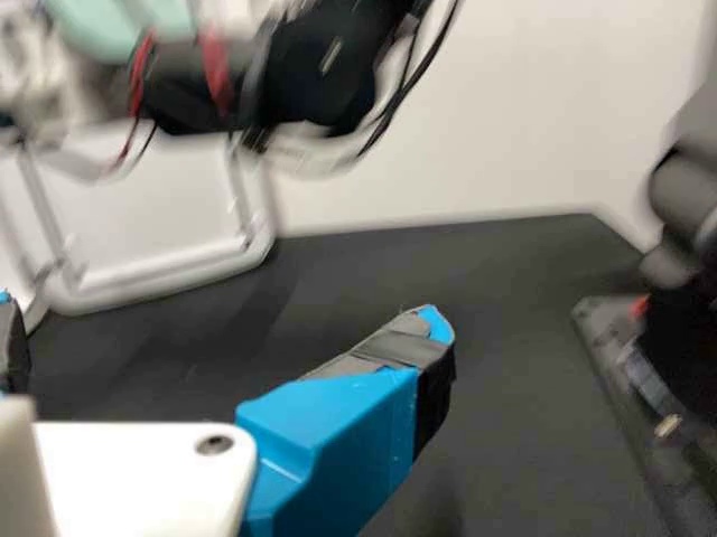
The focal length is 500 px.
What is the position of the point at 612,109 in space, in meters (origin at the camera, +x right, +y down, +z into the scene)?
(0.317, -0.200, 0.628)

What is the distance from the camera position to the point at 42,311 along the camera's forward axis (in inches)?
22.57

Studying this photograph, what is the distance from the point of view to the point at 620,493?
10.70 inches

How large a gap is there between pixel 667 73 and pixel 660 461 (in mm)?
512

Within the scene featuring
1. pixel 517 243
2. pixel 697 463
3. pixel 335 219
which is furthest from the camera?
pixel 335 219

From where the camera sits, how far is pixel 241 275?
24.50 inches

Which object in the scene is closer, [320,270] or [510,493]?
[510,493]

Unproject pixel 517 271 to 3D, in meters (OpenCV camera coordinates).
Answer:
(0.170, 0.001, 0.530)

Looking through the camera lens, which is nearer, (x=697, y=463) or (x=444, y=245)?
(x=697, y=463)

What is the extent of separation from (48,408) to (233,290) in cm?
22.0

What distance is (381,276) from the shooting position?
0.56 m

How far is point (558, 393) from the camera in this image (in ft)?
1.15

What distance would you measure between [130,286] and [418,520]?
449 millimetres

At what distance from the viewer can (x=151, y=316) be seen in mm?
555

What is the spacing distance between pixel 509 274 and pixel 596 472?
263 millimetres

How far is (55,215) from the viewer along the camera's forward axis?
554 millimetres

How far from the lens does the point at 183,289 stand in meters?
0.61

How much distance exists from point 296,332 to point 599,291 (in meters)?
0.29

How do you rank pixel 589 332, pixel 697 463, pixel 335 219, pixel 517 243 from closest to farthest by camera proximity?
pixel 697 463
pixel 589 332
pixel 517 243
pixel 335 219

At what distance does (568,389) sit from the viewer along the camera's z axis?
35.2 centimetres

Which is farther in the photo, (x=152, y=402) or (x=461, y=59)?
(x=461, y=59)

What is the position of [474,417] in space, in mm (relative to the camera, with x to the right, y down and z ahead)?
(80, 99, 339)

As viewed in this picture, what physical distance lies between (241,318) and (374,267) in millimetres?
165
